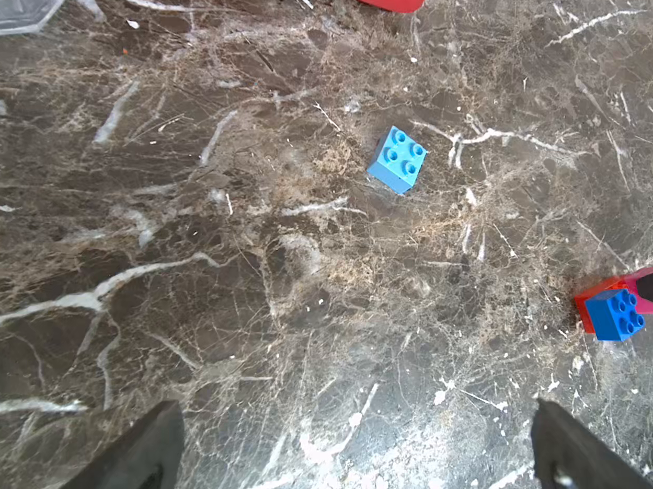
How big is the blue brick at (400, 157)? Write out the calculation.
Physical span: about 3.6 cm
Edges: (383, 182), (412, 140)
Span in pixels = sqrt((412 - 383)^2 + (182 - 140)^2) = 51 px
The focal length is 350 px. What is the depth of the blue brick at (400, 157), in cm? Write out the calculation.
Distance = focal length * physical span / span in pixels = 350 * 3.6 / 51 = 24.7 cm
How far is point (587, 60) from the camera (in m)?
0.421
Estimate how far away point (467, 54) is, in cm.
33.5
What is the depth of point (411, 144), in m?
0.257
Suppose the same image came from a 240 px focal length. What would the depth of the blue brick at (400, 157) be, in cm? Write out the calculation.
Distance = focal length * physical span / span in pixels = 240 * 3.6 / 51 = 16.9 cm
